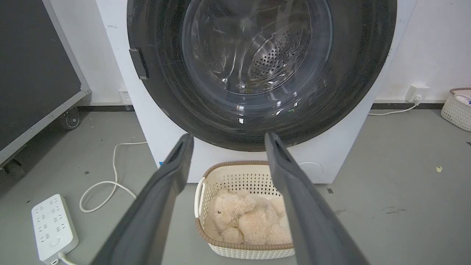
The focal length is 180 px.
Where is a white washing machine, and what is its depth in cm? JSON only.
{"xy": [243, 68], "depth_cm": 43.1}
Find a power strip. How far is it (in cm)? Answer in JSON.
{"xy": [54, 229], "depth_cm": 52.0}
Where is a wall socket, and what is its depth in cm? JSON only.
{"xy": [417, 89], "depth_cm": 92.1}
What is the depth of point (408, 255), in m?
0.462
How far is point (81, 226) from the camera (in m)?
0.556
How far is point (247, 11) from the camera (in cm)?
35.0
